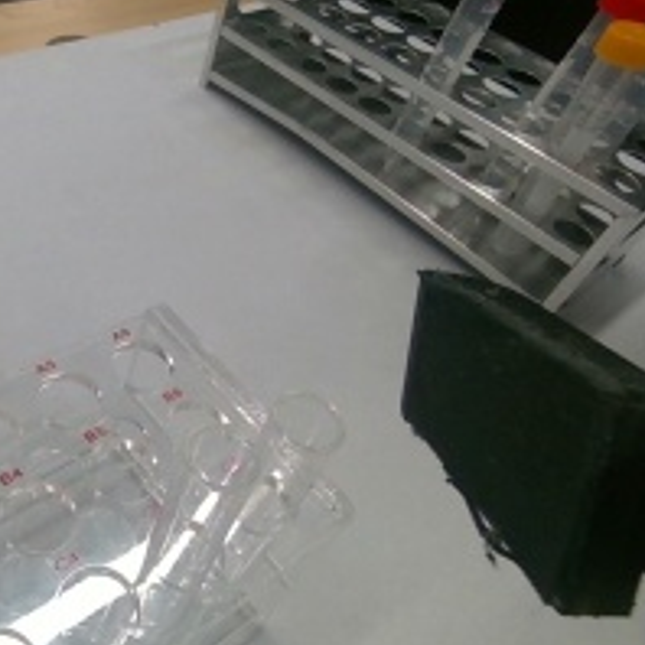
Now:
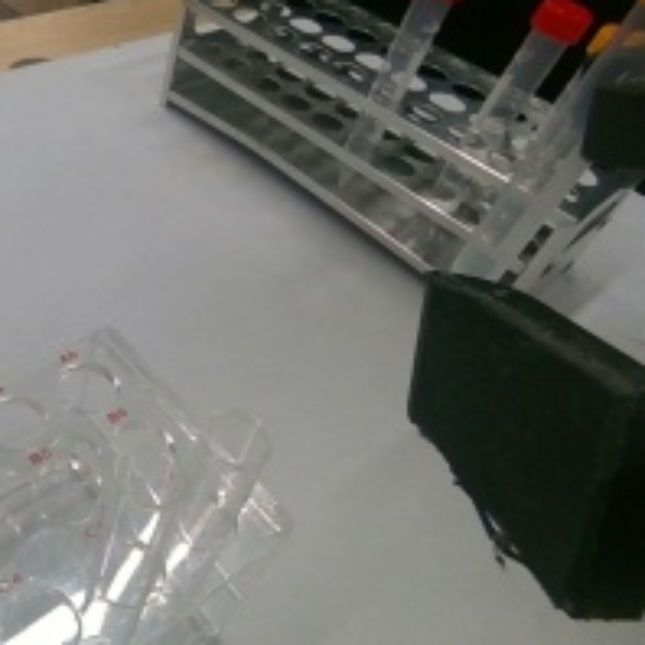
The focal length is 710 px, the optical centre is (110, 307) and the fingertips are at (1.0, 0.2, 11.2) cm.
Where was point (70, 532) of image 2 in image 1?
[123, 511]
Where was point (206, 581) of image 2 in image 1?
[258, 566]
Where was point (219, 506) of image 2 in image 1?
[278, 490]
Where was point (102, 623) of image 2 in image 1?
[149, 606]
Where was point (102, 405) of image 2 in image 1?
[156, 384]
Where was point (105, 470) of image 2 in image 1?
[161, 450]
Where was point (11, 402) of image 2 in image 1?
[62, 379]
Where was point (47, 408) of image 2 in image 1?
[99, 386]
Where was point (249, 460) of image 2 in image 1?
[318, 443]
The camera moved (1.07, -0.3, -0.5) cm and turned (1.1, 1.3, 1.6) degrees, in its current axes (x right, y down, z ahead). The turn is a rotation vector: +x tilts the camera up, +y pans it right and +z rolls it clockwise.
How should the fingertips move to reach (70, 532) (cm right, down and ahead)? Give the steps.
In image 1: (123, 511)
Lens distortion: small
Without the rotation = (123, 511) rotated by (-1.1, -1.3, -1.6) degrees = (113, 526)
Parallax in x = 113 - 70 = 43 px
Pixels from centre = 113 - 110 = 3 px
Depth = (focal length * move right - pixels from centre * move ahead) / parallax = (710 * 1.07 - 3 * (-0.5)) / 43 = (759.7 - (-1.5)) / 43 = 761.2 / 43 = 17.7 cm
Right of the camera = (x - centre x) * depth / focal length = (70 - 110) * 17.7 / 710 = -1.0 cm
Down from the camera = (y - centre y) * depth / focal length = (532 - 307) * 17.7 / 710 = 5.6 cm
From the fingertips = (right, down, depth) - fingertips = (-1.0, 5.6, 17.7) - (1.0, 0.2, 11.2) = (-2.0, 5.4, 6.5) cm
Between the fingers? no
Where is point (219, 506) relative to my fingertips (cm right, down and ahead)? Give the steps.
In image 1: (278, 490)
Lens distortion: small
Without the rotation = (278, 490) rotated by (-1.1, -1.3, -1.6) degrees = (267, 499)
Parallax in x = 267 - 219 = 48 px
Pixels from centre = 267 - 110 = 157 px
Depth = (focal length * move right - pixels from centre * move ahead) / parallax = (710 * 1.07 - 157 * (-0.5)) / 48 = (759.7 - (-78.5)) / 48 = 838.2 / 48 = 17.5 cm
Right of the camera = (x - centre x) * depth / focal length = (219 - 110) * 17.5 / 710 = 2.7 cm
Down from the camera = (y - centre y) * depth / focal length = (506 - 307) * 17.5 / 710 = 4.9 cm
From the fingertips = (right, down, depth) - fingertips = (2.7, 4.9, 17.5) - (1.0, 0.2, 11.2) = (1.7, 4.7, 6.3) cm
Between the fingers? no
